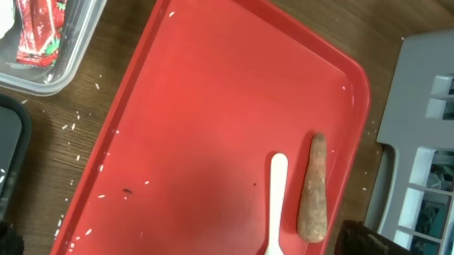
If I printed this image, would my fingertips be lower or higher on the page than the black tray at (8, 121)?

Lower.

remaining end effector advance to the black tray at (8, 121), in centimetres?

Approximately 17.7 centimetres.

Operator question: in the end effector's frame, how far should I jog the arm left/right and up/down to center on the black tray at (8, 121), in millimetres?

Left 143 millimetres; down 50 millimetres.

